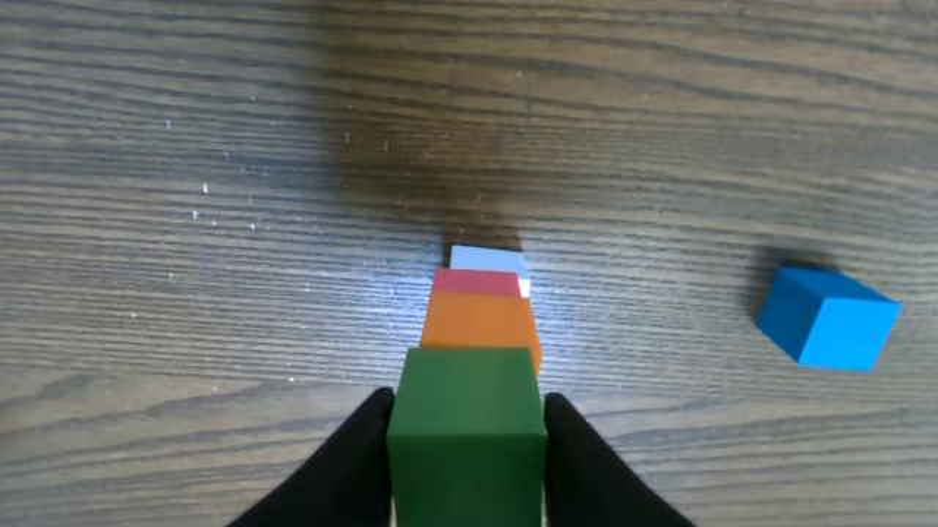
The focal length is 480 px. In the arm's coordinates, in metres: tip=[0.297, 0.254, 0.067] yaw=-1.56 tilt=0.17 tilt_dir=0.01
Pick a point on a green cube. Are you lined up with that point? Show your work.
Green cube: at (466, 407)
Going straight down, the gripper lands at: (468, 415)
Offset right in the picture ≈ -0.001 m
Offset up in the picture ≈ 0.010 m
Picture right, in the arm's axes = (cos(yaw), sin(yaw)) = (cos(-1.56), sin(-1.56)) = (0.011, -1.000)
Picture up, in the arm's axes = (-sin(yaw), cos(yaw)) = (1.000, 0.011)
Move = offset right × picture right + offset up × picture up = -0.001 × (0.011, -1.000) + 0.010 × (1.000, 0.011) = (0.010, 0.001) m
New position = tip + move = (0.297, 0.254) + (0.010, 0.001) = (0.307, 0.255) m
Length of the move = √(0.010² + 0.001²) = 0.010 m
Lined up (within 0.02 m)? 0.010 < 0.02, so yes
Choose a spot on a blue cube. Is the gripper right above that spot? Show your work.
Blue cube: at (825, 312)
Going straight down, the gripper lands at: (468, 415)
Offset right in the picture ≈ 0.115 m
Offset up in the picture ≈ 0.000 m
Picture right, in the arm's axes = (cos(yaw), sin(yaw)) = (cos(-1.56), sin(-1.56)) = (0.011, -1.000)
Picture up, in the arm's axes = (-sin(yaw), cos(yaw)) = (1.000, 0.011)
Move = offset right × picture right + offset up × picture up = 0.115 × (0.011, -1.000) + 0.000 × (1.000, 0.011) = (0.001, -0.115) m
New position = tip + move = (0.297, 0.254) + (0.001, -0.115) = (0.298, 0.139) m
Length of the move = √(0.001² + (-0.115)²) = 0.115 m
Lined up (within 0.02 m)? 0.115 ≥ 0.02, so no
